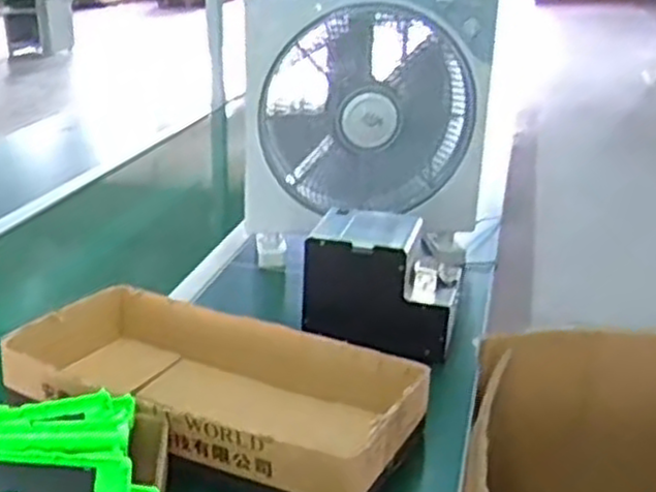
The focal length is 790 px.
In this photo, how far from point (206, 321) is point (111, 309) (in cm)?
11.9

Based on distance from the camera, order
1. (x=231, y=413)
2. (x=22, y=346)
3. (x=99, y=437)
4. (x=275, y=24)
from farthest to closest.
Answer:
(x=275, y=24) → (x=231, y=413) → (x=22, y=346) → (x=99, y=437)

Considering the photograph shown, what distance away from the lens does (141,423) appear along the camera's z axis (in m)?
0.715

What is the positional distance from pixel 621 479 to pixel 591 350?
0.231m

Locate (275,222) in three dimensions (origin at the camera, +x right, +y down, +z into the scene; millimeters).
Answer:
(-87, -38, 1280)

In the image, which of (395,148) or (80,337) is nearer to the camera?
(80,337)

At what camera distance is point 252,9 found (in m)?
1.233

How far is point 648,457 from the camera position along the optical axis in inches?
41.56

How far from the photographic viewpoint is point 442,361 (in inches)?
39.14

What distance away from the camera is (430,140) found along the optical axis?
4.222ft

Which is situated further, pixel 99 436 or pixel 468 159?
pixel 468 159

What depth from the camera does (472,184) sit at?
1292 mm

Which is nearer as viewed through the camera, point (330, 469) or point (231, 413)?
point (330, 469)

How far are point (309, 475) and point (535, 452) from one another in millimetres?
549

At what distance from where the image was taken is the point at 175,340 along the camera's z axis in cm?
96.4

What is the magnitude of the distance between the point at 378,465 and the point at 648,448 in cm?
48.7

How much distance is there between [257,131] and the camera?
1.247 metres

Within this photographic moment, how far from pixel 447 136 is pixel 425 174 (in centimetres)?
7.0

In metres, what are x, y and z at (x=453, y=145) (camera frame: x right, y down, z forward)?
(0.191, -0.157, 1.284)

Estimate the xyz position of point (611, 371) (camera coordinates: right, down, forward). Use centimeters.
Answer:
(32.8, 14.9, 98.4)

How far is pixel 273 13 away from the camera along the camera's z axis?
1.199m

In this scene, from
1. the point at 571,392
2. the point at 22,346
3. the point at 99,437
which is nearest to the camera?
the point at 99,437

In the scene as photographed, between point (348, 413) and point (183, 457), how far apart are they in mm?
212
